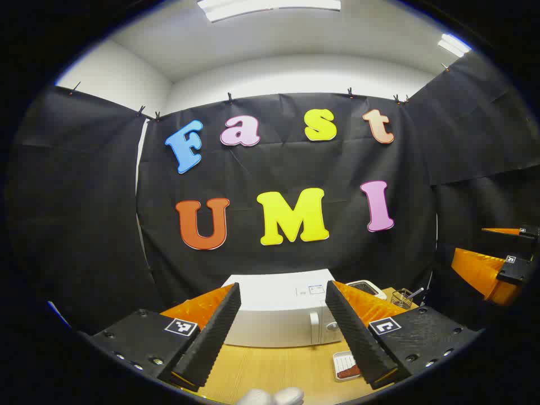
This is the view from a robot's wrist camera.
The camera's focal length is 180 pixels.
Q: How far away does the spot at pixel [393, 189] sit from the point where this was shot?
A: 0.810 meters
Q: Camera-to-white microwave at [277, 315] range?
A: 0.373 meters
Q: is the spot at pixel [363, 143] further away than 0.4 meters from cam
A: yes
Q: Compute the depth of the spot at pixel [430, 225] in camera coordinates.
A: 0.695 meters
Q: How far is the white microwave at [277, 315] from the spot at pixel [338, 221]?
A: 0.621 meters
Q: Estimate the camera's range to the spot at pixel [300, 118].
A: 0.927 meters
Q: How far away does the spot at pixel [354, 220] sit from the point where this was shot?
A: 0.828 meters
